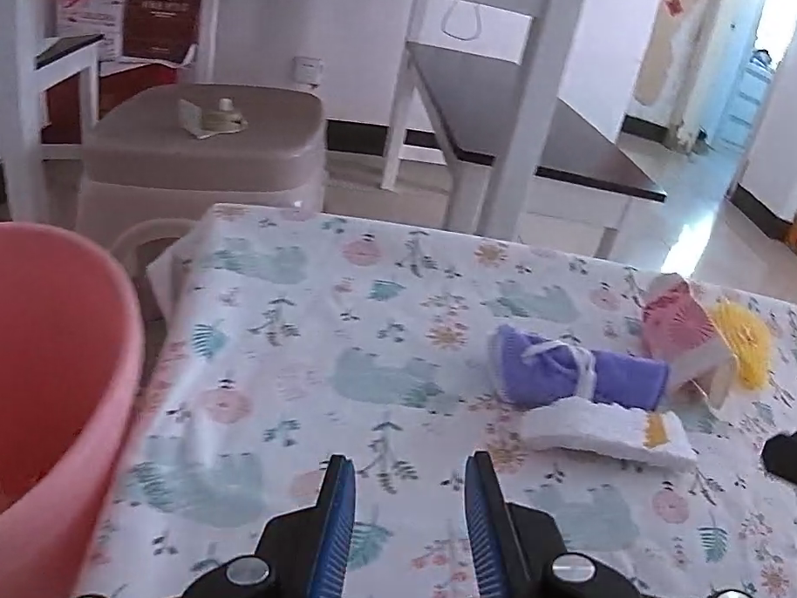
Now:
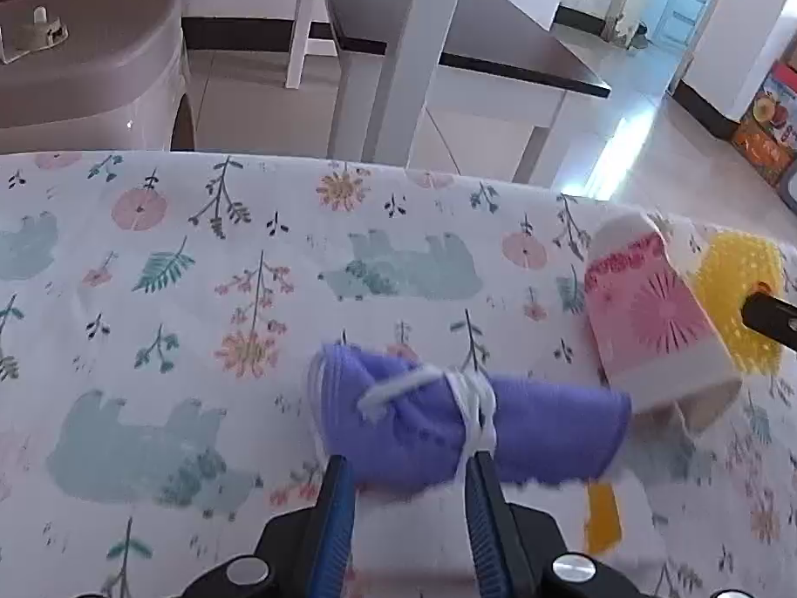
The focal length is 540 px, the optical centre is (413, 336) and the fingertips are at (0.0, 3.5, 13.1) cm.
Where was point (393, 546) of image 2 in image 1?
[544, 425]
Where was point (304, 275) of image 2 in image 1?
[473, 301]
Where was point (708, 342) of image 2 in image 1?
[717, 340]
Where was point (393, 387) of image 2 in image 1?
[540, 347]
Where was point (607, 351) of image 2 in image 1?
[656, 354]
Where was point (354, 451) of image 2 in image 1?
[518, 381]
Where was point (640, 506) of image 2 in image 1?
[679, 431]
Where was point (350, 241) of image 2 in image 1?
[498, 286]
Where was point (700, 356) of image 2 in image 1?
[712, 348]
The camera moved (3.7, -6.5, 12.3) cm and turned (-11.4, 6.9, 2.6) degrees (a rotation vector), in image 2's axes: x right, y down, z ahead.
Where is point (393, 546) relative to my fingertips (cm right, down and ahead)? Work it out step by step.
In image 1: (544, 425)
Lens distortion: small
With the camera's turn undone = (544, 425) rotated by (11.4, -6.9, -2.6) degrees = (477, 312)
Shift in y = 312 − 546 = -234 px
Pixels from centre = 312 − 336 = -24 px
Depth = (focal length × move down − pixels from centre × move ahead) / shift = (540 × (-6.5) − (-24) × 12.3) / (-234) = (-3510 − (-295.2)) / (-234) = -3214.8 / (-234) = 13.7 cm
Right of the camera ≈ -0.5 cm
Down from the camera ≈ 5.7 cm
Offset = (right, down, depth) − fingertips = (-0.5, 5.7, 13.7) − (0.0, 3.5, 13.1) = (-0.5, 2.2, 0.6) cm
Between the fingers? no
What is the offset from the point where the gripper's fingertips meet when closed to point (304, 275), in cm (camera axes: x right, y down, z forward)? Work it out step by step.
In image 1: (473, 301)
Lens distortion: small
With the camera's turn undone = (473, 301) rotated by (11.4, -6.9, -2.6) degrees = (404, 189)
Shift in x = 404 − 304 = 100 px
Pixels from centre = 404 − 413 = -9 px
Depth = (focal length × move right − pixels from centre × move ahead) / shift = (540 × 3.7 − (-9) × 12.3) / 100 = (1998 − (-110.7)) / 100 = 2108.7 / 100 = 21.1 cm
Right of the camera = (x − centre x) × depth / focal length = (304 − 413) × 21.1 / 540 = -4.3 cm
Down from the camera = (y − centre y) × depth / focal length = (275 − 336) × 21.1 / 540 = -2.4 cm
Offset = (right, down, depth) − fingertips = (-4.3, -2.4, 21.1) − (0.0, 3.5, 13.1) = (-4.3, -5.9, 8.0) cm
Between the fingers? no
